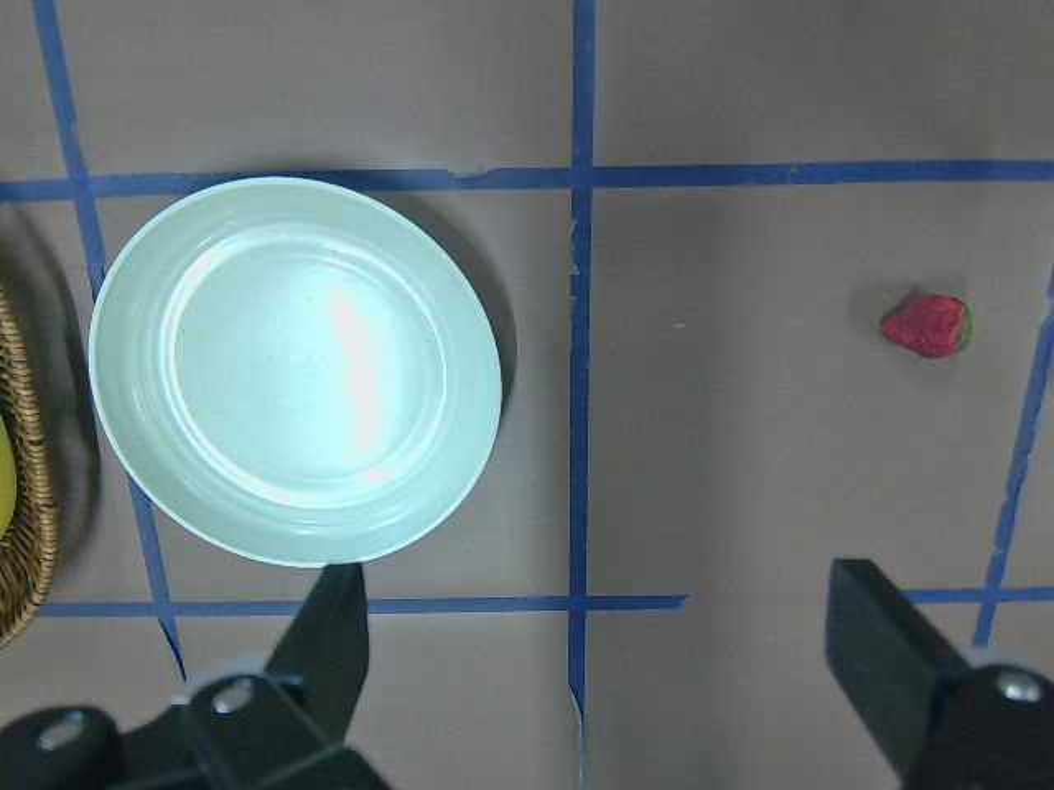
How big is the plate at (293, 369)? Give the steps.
True size: about 19.7 cm
Opposite edges: (89, 371), (499, 371)
Apparent size = 499 - 89 = 410 px
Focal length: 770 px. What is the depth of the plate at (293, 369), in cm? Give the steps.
Distance from the camera = focal length * true size / apparent size = 770 * 19.7 / 410 = 37.0 cm
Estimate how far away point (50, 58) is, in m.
0.34
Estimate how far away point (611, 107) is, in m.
0.35
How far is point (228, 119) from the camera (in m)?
0.35
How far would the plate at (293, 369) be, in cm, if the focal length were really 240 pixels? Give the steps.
Distance from the camera = focal length * true size / apparent size = 240 * 19.7 / 410 = 11.5 cm
